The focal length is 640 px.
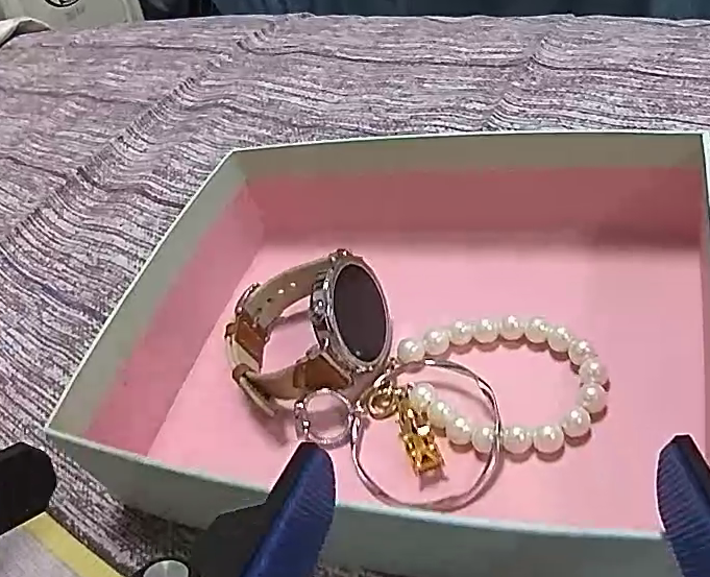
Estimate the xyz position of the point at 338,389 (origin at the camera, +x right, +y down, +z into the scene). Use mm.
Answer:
(-6, 33, 211)

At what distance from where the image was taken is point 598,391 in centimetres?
18.1

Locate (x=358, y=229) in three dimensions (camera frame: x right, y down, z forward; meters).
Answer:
(0.001, -0.025, 0.275)

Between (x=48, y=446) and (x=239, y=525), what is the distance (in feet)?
0.620

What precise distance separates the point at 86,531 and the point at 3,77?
0.521 metres

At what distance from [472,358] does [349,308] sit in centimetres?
4.5

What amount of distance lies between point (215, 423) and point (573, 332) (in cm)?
13.4

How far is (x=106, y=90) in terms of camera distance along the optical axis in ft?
1.551

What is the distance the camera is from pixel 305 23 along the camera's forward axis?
482mm

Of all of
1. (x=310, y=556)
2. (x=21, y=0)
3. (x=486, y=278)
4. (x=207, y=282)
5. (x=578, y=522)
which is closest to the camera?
(x=310, y=556)

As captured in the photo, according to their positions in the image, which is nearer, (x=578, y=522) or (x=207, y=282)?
(x=578, y=522)

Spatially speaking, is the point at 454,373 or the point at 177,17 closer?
the point at 454,373

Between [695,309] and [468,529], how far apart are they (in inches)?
4.93

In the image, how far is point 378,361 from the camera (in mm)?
220

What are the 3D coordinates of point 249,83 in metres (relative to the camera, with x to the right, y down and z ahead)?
(-0.073, -0.132, 0.405)

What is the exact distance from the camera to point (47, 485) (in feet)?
0.424

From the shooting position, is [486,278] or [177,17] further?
[177,17]

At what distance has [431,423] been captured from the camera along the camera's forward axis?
199mm

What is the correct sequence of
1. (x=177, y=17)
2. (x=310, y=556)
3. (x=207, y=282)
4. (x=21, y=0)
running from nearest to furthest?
(x=310, y=556)
(x=207, y=282)
(x=21, y=0)
(x=177, y=17)

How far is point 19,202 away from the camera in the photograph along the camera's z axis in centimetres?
38.2

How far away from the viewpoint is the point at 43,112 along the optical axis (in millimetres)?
476

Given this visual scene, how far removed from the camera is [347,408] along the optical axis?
0.213 meters

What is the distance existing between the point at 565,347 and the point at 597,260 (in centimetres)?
4.6
